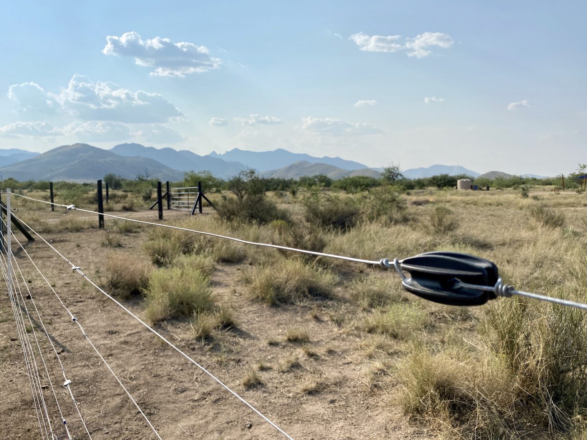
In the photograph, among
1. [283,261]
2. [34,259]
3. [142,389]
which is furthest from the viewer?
[34,259]

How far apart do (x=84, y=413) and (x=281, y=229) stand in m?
9.35

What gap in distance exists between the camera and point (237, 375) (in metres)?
5.13

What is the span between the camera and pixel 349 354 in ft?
18.6

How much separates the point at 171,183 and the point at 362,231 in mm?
55930

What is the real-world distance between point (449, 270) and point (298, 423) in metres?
3.22

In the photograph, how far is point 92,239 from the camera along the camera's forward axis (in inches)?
595

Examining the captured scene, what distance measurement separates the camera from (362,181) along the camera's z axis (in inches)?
1532

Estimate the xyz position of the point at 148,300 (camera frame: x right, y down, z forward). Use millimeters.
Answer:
(-2400, 1340, 7344)

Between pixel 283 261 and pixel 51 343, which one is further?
pixel 283 261

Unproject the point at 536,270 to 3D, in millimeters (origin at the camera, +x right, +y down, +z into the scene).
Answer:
(4937, 1018, 8992)

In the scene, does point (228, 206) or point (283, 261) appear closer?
point (283, 261)

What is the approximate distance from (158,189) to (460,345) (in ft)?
66.2

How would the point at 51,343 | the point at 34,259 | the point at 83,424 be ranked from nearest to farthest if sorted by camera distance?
the point at 83,424
the point at 51,343
the point at 34,259

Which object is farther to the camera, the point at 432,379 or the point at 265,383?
the point at 265,383

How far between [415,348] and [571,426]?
1.61 m

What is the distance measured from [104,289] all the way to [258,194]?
10.6 m

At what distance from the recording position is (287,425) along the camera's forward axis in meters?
4.12

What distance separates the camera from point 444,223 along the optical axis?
14.9m

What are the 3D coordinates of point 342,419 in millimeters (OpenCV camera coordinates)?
(462, 1895, 4215)

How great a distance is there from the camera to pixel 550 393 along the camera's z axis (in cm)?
403

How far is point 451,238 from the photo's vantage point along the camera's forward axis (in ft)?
43.2

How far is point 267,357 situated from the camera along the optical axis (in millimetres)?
5633
